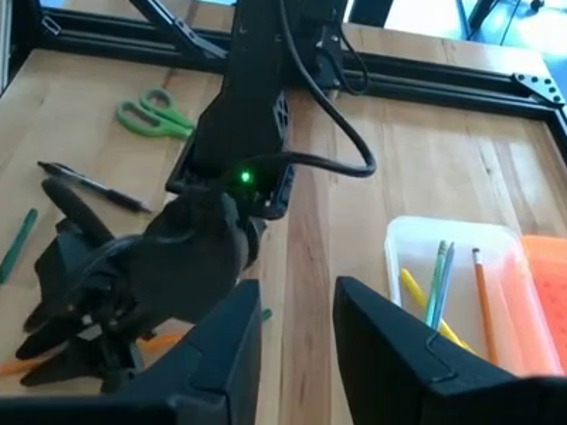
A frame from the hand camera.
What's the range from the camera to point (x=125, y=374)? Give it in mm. ~305mm.
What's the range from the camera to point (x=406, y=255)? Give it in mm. ~487mm.
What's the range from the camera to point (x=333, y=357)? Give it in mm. ~405mm.
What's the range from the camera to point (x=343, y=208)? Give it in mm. ~517mm.
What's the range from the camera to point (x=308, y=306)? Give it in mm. ~433mm.
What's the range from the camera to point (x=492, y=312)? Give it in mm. ~454mm.
